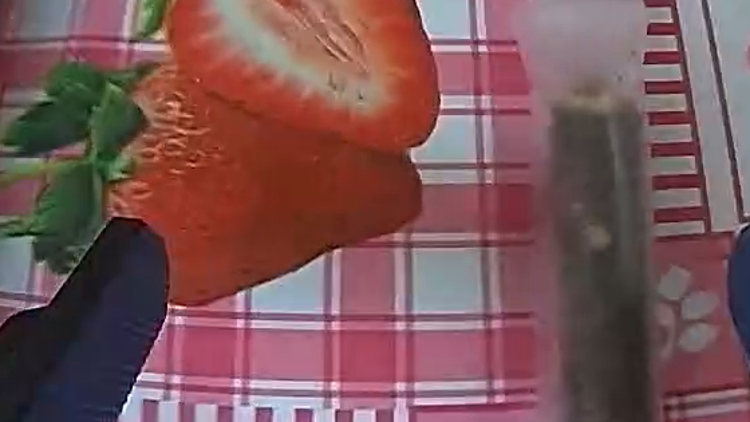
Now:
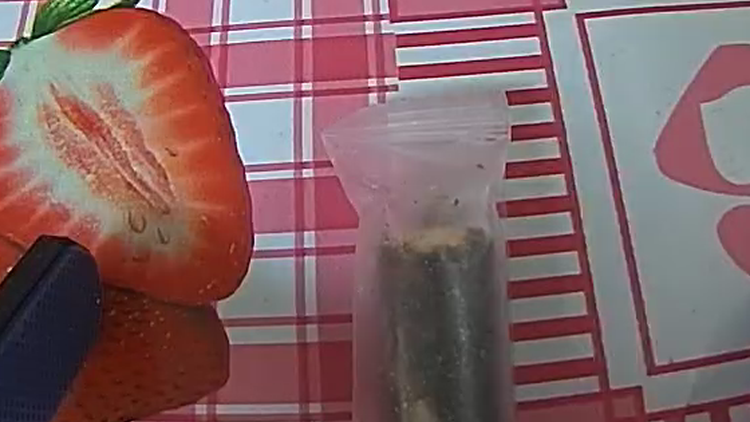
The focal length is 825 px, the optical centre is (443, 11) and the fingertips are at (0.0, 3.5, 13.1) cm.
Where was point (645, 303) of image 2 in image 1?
[738, 168]
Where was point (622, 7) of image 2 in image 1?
out of view
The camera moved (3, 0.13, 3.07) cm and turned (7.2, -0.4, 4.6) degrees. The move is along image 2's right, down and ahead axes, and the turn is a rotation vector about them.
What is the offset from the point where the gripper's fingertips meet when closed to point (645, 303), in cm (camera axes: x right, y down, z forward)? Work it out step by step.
Same point in image 1: (738, 168)
Lens distortion: too large to triangulate
Depth by eye ≈ 10.9 cm
Right of the camera ≈ 2.8 cm
Down from the camera ≈ 4.1 cm
From the fingertips = (right, down, depth) - fingertips = (2.8, 4.1, 10.9) - (0.0, 3.5, 13.1) = (2.8, 0.6, -2.2) cm
If I closed now, would that point be between the fingertips? maybe
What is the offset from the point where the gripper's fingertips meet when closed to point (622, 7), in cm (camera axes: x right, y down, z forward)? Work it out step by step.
Same point in image 1: out of view, so can't triangulate
Depth by eye ≈ 13.9 cm
Right of the camera = (x - centre x) × depth / focal length = (622 - 443) × 13.9 / 825 = 3.0 cm
Down from the camera = (y - centre y) × depth / focal length = (7 - 11) × 13.9 / 825 = -0.1 cm
From the fingertips = (right, down, depth) - fingertips = (3.0, -0.1, 13.9) - (0.0, 3.5, 13.1) = (3.0, -3.6, 0.8) cm
If I closed now, would that point be between the fingertips? no
